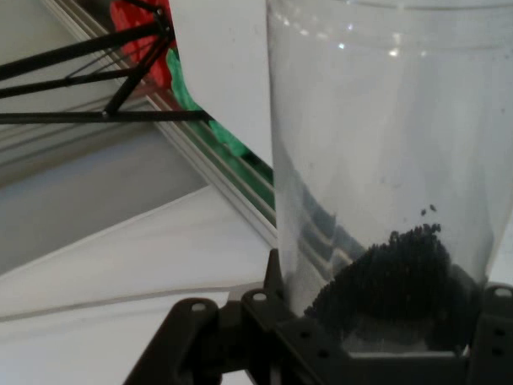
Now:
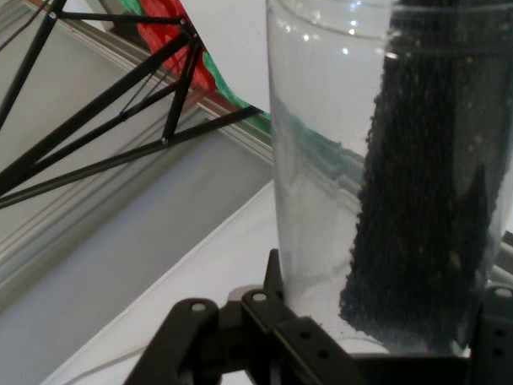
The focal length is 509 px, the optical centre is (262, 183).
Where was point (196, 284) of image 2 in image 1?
[88, 269]
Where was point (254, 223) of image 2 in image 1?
[167, 226]
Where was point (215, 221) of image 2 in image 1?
[128, 213]
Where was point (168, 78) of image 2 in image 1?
[122, 63]
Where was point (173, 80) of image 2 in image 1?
[127, 66]
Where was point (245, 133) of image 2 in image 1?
[186, 139]
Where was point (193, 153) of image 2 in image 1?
[126, 142]
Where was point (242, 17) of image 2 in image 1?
[226, 20]
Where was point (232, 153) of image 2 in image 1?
[165, 154]
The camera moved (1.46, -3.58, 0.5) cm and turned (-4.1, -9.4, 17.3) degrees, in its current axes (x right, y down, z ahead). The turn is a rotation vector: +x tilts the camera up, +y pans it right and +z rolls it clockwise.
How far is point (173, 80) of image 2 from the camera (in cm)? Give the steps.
In image 1: (127, 66)
Lens distortion: small
With the camera's turn undone = (127, 66) rotated by (4.1, 9.4, -17.3) degrees = (178, 65)
Parallax in y = 65 - 80 = -15 px
Pixels from centre = 65 - 183 = -118 px
Depth = (focal length * move down - pixels from centre * move ahead) / parallax = (509 * (-3.58) - (-118) * 0.5) / (-15) = (-1822.22 - (-59)) / (-15) = -1763.22 / (-15) = 117.5 cm
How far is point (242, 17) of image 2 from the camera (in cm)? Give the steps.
In image 1: (226, 20)
Lens distortion: small
With the camera's turn undone = (226, 20) rotated by (4.1, 9.4, -17.3) degrees = (255, -14)
Parallax in y = -14 - 17 = -31 px
Pixels from centre = -14 - 183 = -197 px
Depth = (focal length * move down - pixels from centre * move ahead) / parallax = (509 * (-3.58) - (-197) * 0.5) / (-31) = (-1822.22 - (-98.5)) / (-31) = -1723.72 / (-31) = 55.6 cm
